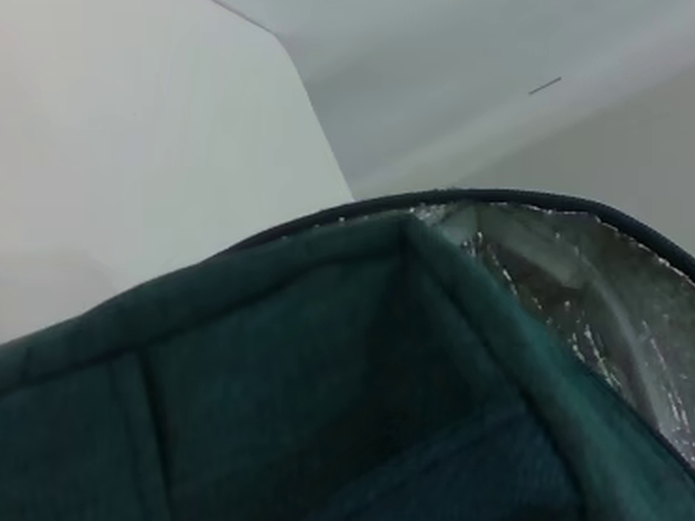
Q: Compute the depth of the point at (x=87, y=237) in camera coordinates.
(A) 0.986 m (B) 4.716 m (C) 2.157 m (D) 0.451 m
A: D
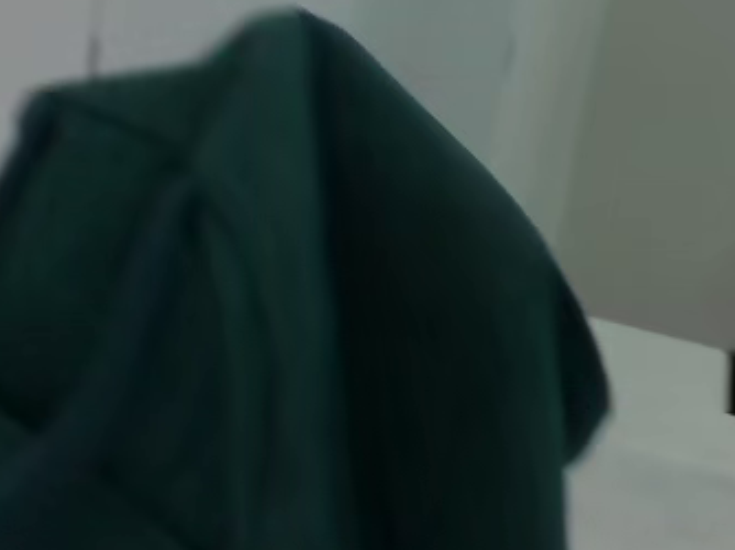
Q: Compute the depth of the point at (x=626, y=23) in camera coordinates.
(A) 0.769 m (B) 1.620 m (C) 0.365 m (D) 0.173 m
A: B
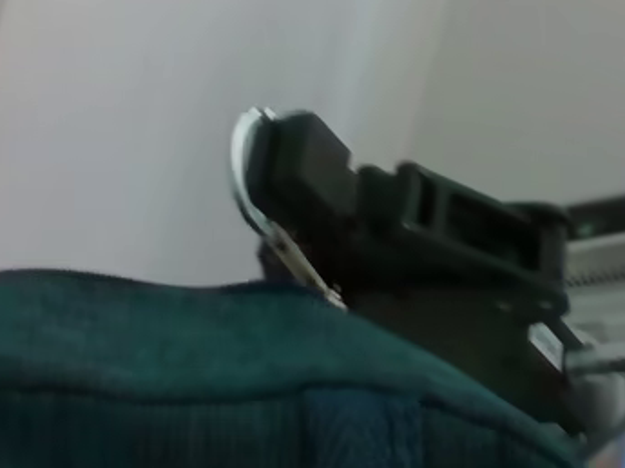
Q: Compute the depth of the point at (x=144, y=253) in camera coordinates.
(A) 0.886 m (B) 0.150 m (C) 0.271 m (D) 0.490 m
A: A
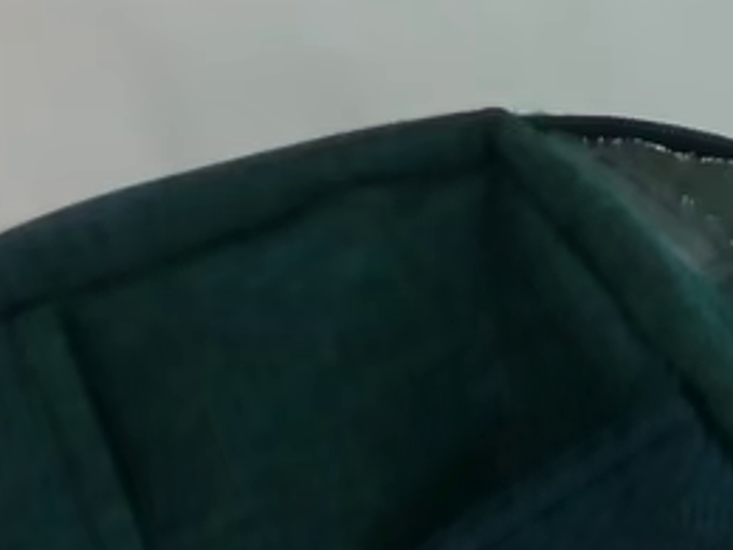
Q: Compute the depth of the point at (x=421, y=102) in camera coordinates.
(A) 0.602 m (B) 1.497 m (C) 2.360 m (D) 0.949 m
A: A
